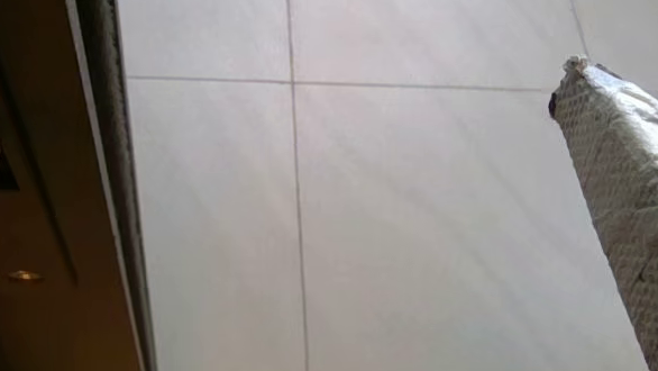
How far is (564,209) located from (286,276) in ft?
1.705

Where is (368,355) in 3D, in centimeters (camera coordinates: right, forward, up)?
(5.7, 120.5, -27.0)

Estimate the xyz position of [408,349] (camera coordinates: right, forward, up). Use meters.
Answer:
(0.120, 1.223, -0.261)

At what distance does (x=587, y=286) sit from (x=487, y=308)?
0.612 ft

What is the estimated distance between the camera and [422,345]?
1.230 m

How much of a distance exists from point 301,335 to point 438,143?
44.7cm

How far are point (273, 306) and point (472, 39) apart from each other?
2.255 feet

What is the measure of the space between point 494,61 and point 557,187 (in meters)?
0.279

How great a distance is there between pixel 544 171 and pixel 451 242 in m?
0.238

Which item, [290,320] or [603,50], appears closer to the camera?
[290,320]

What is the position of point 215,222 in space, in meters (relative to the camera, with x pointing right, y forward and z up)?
(-0.198, 1.244, -0.064)

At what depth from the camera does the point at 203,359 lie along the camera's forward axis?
1.149m

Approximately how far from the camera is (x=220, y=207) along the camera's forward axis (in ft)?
4.119

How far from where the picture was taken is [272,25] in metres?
1.431

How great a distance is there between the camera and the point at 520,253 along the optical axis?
1.331 m

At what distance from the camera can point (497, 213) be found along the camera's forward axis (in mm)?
1356

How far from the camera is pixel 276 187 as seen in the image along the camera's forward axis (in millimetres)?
1292

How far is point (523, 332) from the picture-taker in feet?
4.179

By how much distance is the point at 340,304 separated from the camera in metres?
1.230
